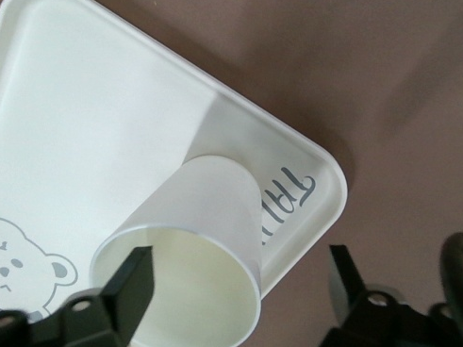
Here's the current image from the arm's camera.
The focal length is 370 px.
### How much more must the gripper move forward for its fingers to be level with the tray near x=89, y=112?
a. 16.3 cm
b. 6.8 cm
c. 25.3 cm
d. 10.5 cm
b. 6.8 cm

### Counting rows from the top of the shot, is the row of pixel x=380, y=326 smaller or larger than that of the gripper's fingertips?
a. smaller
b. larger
b. larger

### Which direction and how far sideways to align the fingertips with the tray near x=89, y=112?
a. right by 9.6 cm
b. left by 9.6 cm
b. left by 9.6 cm

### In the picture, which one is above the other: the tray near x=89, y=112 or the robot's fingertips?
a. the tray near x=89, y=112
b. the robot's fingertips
a. the tray near x=89, y=112

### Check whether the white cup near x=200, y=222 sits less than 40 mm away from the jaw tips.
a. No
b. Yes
b. Yes

